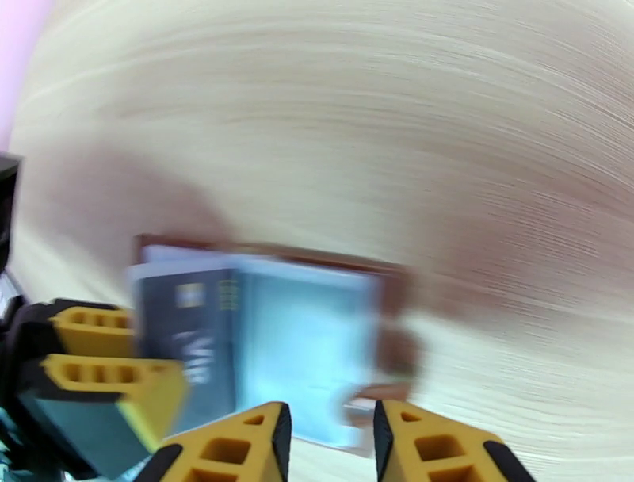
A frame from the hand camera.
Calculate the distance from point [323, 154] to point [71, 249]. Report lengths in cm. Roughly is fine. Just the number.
25
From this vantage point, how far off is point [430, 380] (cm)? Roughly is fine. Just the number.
14
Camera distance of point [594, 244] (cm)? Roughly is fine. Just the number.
11
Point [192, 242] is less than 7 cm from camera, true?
Nope.
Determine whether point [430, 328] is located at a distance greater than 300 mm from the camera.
Nope.
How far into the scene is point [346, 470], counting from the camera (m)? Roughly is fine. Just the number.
0.17
